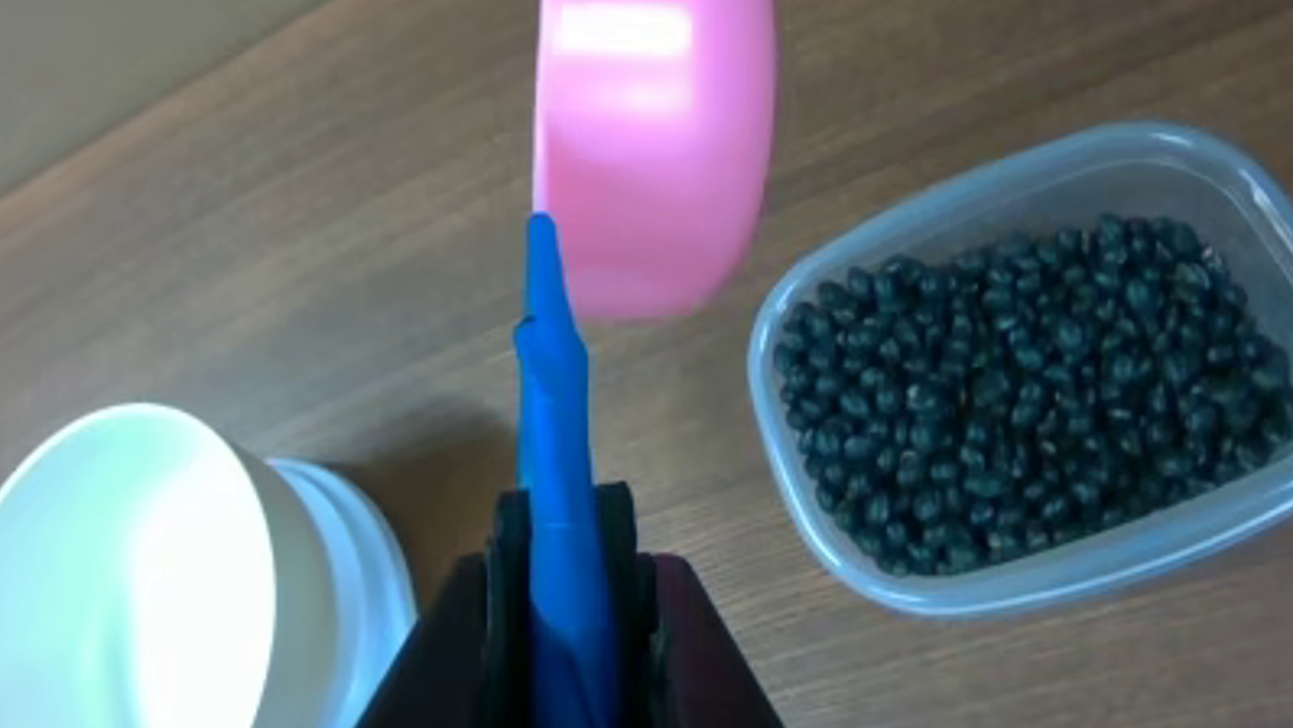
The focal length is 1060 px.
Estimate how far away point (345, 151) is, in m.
0.546
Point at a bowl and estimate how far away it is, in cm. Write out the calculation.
Pixel: (1132, 170)
Edges: (981, 170), (1144, 578)
Apparent size = √((1144 - 981)² + (578 - 170)²) = 439 px
Physical size ≈ 12.2 cm
Depth = focal length · physical size / apparent size = 1060 · 12.2 / 439 = 29.5 cm
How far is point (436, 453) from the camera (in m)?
0.458
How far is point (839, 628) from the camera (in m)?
0.364
